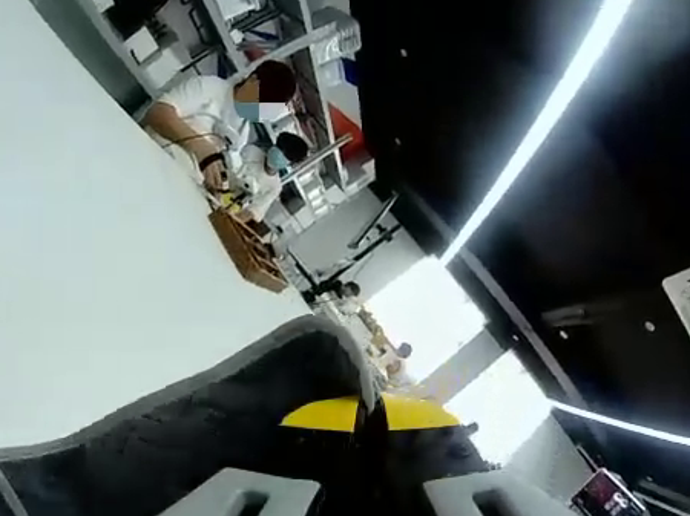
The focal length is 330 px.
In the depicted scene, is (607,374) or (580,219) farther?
(607,374)

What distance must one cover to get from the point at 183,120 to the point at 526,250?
405.9 centimetres

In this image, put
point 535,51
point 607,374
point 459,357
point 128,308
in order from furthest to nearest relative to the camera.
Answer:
point 459,357
point 607,374
point 535,51
point 128,308

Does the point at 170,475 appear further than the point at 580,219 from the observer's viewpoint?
No

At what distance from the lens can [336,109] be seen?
435.8 centimetres

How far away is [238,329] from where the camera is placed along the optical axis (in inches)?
23.38

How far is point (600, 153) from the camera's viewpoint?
6.300 ft

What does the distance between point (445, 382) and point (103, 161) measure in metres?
6.052

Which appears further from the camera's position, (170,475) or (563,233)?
(563,233)

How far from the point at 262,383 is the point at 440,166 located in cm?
448.7

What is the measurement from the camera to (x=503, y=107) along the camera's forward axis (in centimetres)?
249.5

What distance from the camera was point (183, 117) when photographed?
43.64 inches

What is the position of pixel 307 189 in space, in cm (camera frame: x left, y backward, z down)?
(53.8, -450.2, -97.2)

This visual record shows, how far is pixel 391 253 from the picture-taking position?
6.290 m

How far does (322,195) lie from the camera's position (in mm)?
4891

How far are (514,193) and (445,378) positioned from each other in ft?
12.188

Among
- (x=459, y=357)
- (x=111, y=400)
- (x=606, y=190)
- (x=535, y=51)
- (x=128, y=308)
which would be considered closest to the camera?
(x=111, y=400)

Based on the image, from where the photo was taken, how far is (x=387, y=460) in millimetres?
71

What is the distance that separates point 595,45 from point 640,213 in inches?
65.78

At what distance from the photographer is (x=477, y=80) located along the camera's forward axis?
2504 mm

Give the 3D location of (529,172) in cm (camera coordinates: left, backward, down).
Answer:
(-188.2, -285.1, -88.0)

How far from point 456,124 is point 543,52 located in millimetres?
1587

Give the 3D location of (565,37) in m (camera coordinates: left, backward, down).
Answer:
(-1.481, -1.443, -1.522)
